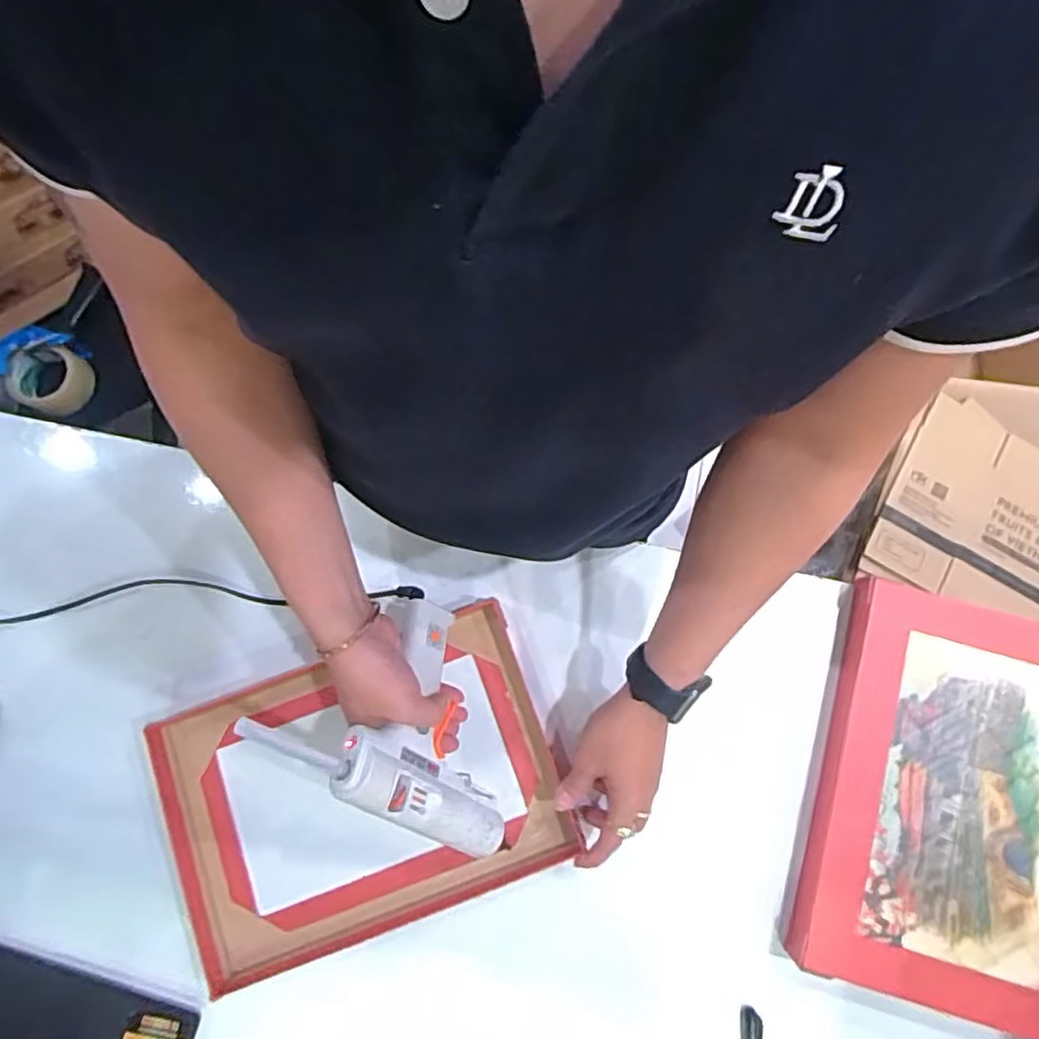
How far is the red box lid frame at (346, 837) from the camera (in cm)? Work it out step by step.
Edges: (175, 865), (542, 727)
Real size ≈ 34.4 cm
Size in pixels = √((542 - 175)² + (865 - 727)²) = 392 px
Focal length ≈ 650 px
Depth = focal length · real size / size in pixels = 650 · 34.4 / 392 = 57.0 cm
